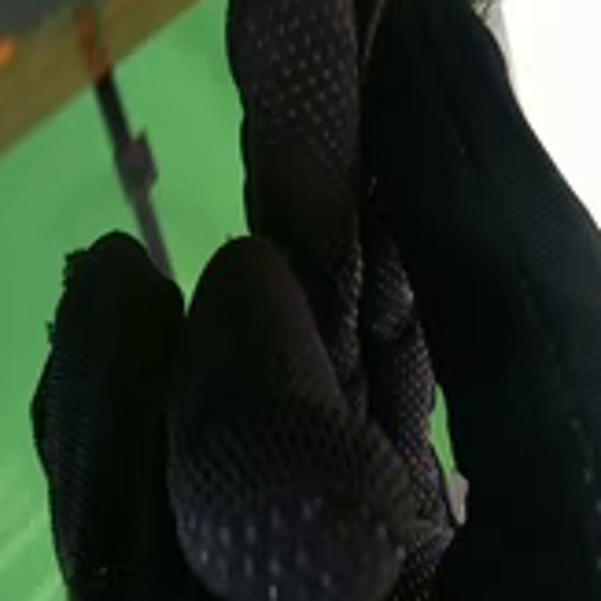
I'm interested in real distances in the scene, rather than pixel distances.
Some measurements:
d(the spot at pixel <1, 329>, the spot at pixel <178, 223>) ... 49 centimetres
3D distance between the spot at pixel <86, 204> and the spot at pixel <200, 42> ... 42 centimetres
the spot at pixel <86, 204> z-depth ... 106 centimetres
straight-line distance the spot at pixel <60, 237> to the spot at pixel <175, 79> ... 40 centimetres
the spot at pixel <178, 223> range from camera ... 119 centimetres
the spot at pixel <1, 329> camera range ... 104 centimetres
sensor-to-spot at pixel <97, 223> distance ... 107 centimetres
